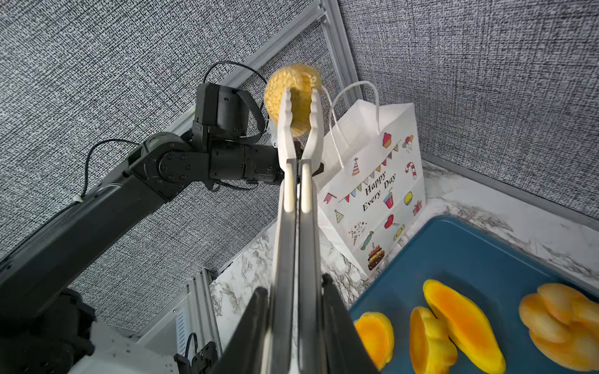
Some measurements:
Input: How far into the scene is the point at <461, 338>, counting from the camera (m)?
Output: 0.316
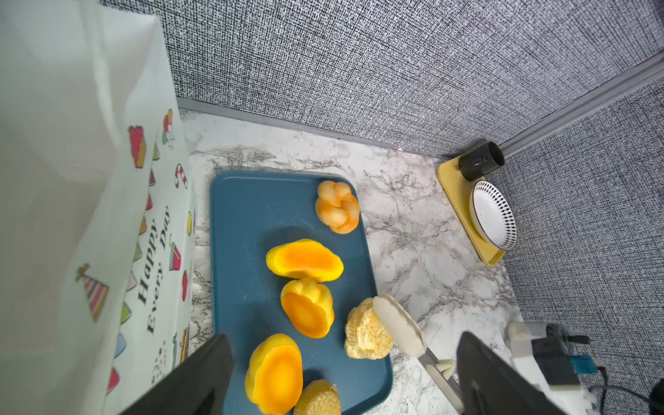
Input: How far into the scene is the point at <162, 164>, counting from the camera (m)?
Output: 0.161
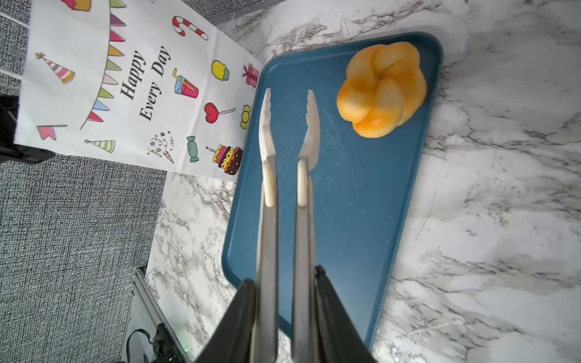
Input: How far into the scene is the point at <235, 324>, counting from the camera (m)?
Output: 0.069
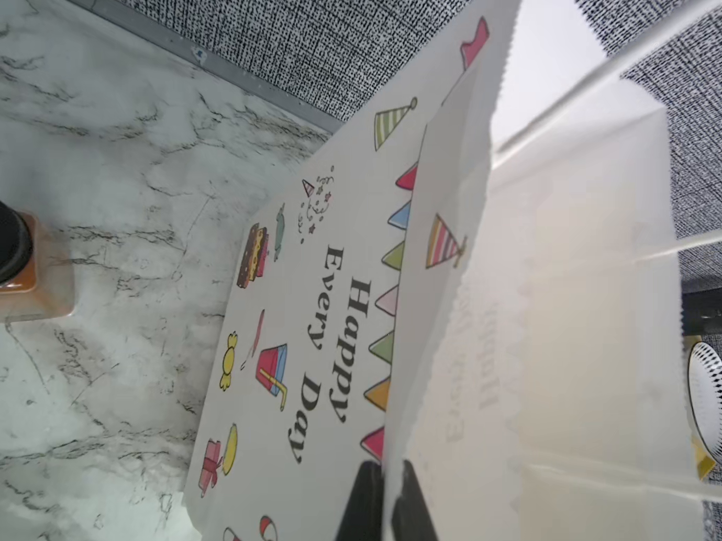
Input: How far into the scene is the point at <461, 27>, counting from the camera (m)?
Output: 0.108
